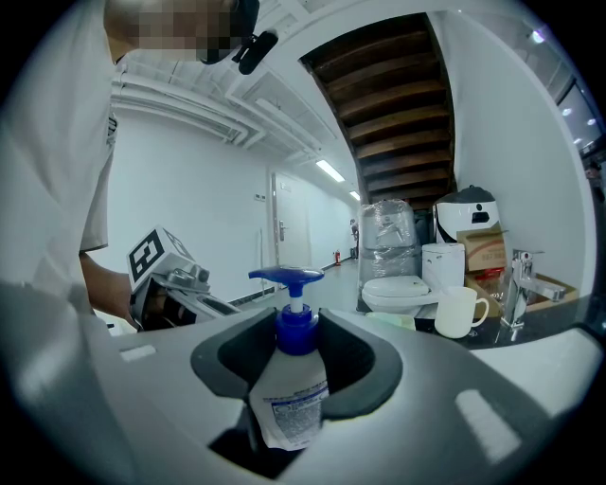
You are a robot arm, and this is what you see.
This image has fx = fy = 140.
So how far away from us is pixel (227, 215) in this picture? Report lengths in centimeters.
approximately 164.2 centimeters
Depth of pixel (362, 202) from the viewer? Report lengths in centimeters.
approximately 205.4 centimeters
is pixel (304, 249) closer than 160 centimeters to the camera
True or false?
false
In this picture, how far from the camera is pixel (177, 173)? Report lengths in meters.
approximately 1.171 meters
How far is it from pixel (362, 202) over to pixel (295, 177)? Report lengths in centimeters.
approximately 141.3 centimeters
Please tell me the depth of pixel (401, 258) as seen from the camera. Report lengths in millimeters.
approximately 1054 millimeters
